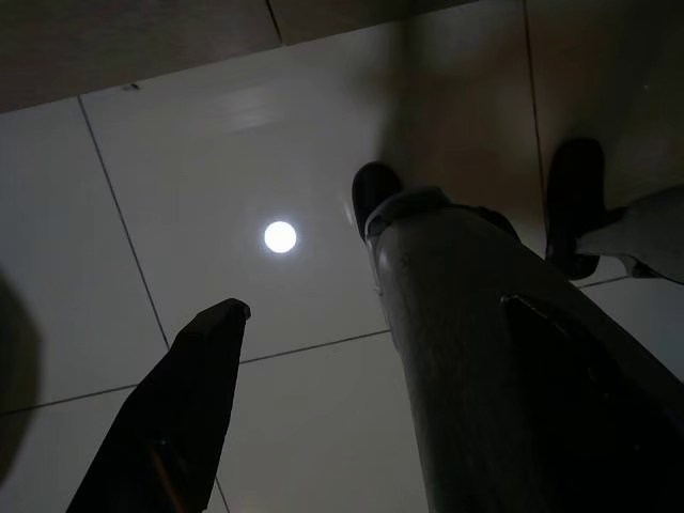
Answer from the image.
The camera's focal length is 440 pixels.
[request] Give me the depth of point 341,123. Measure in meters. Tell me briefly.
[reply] About 0.556 m from the camera.
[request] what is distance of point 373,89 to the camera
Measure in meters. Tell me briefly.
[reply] That's 0.541 m.
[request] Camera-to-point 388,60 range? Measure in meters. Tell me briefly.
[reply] It's 0.528 m away.
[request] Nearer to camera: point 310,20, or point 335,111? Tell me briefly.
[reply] Point 310,20, I think.
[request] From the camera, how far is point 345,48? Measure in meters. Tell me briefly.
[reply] Roughly 0.521 m from the viewpoint.
